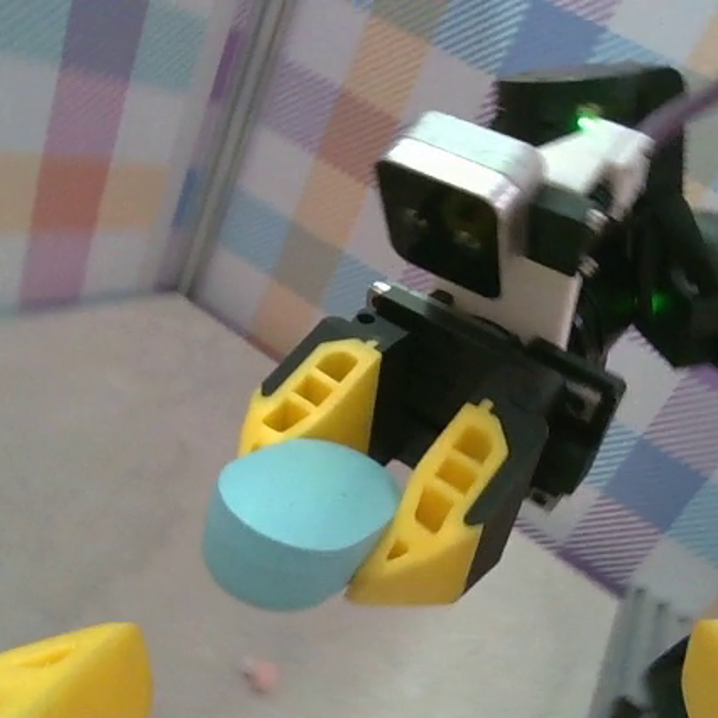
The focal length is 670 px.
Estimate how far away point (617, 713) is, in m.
0.598
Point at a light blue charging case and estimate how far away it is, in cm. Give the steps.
Position in the image: (303, 507)
Edge pixels: (214, 497), (372, 550)
Size in the image = √((372 − 214)² + (550 − 497)²) = 167 px
Physical size ≈ 4.0 cm
Depth = focal length × physical size ÷ size in the image = 670 × 4.0 ÷ 167 = 16.0 cm
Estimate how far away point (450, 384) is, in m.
0.229
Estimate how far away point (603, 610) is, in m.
0.737
